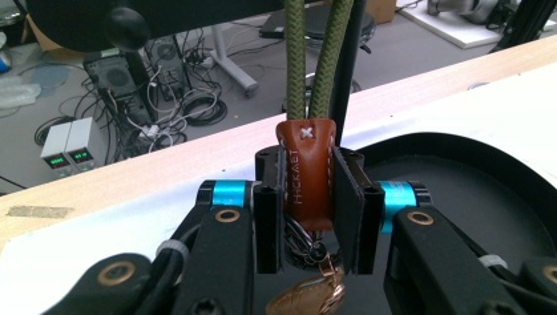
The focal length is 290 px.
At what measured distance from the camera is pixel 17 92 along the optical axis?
6.003ft

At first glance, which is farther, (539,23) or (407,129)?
(539,23)

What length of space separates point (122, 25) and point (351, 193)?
0.224ft

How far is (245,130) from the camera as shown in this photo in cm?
35.7

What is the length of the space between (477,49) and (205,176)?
2.168 meters

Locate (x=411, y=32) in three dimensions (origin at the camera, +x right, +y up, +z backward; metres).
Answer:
(0.962, 0.905, -2.075)

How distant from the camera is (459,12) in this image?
2.003m

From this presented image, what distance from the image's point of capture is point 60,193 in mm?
303

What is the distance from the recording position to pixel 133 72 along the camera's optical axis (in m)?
1.278

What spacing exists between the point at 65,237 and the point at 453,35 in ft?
7.488

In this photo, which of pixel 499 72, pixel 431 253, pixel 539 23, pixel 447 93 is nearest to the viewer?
pixel 431 253

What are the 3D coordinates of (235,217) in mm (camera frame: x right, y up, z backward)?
(-10, -14, -69)

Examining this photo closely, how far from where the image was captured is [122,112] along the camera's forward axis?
4.477 feet

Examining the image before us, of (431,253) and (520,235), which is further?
(520,235)

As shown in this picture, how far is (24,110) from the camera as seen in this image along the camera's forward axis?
1.730 metres

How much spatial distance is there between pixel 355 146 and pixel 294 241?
0.729ft

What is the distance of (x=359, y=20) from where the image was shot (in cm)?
14.5

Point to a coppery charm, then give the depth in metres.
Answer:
(310, 298), 0.097 metres
